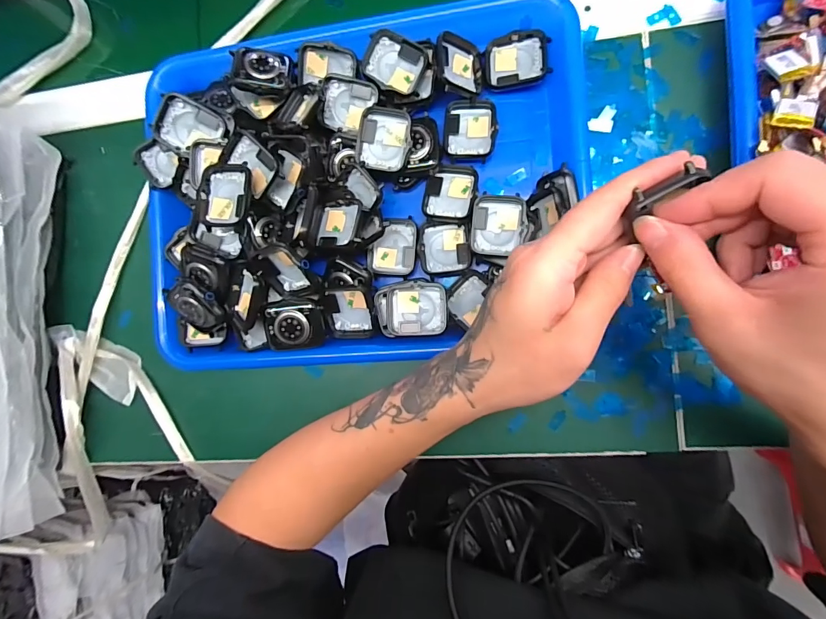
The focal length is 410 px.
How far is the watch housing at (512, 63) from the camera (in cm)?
29.8
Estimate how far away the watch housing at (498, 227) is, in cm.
29.7
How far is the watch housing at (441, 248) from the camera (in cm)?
30.4
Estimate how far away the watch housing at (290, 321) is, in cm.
29.8
